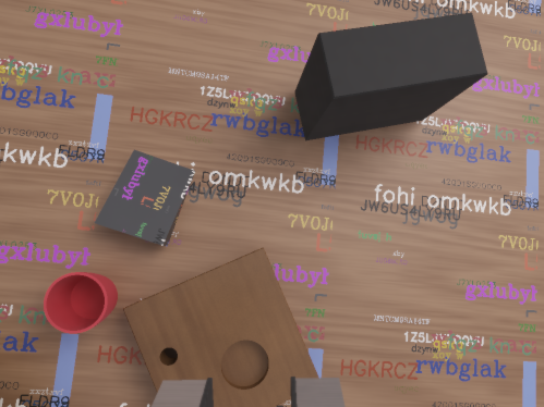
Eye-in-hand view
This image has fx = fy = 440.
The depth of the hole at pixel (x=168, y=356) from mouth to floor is 2 centimeters.
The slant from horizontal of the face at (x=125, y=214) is 21°.
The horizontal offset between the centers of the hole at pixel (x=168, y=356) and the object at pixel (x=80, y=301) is 6 centimeters.
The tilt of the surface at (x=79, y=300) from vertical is 90°.
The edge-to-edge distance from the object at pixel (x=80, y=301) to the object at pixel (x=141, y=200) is 3 centimeters.
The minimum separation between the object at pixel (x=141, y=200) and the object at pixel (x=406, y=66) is 8 centimeters.
